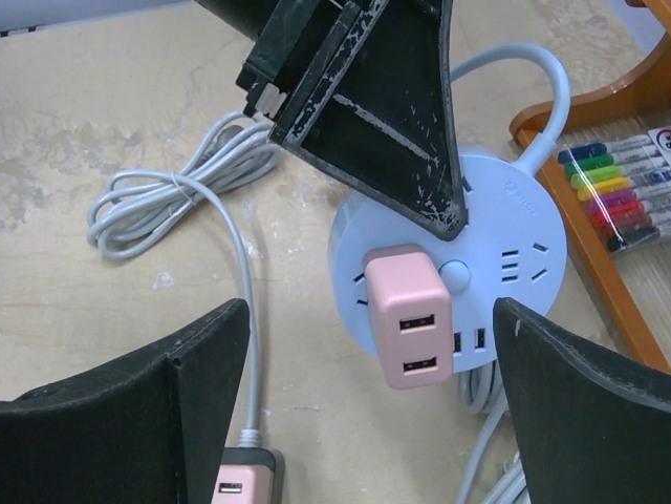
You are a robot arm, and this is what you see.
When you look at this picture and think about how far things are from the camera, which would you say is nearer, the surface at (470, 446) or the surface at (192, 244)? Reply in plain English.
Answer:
In the comparison between the surface at (470, 446) and the surface at (192, 244), the closer to the camera is the surface at (470, 446).
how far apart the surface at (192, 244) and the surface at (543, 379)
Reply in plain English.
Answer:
The estimated distance from the surface at (543, 379) to the surface at (192, 244) is 34.4 cm.
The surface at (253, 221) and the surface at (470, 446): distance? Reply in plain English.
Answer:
The straight-line distance between the surface at (253, 221) and the surface at (470, 446) is 25.0 cm.
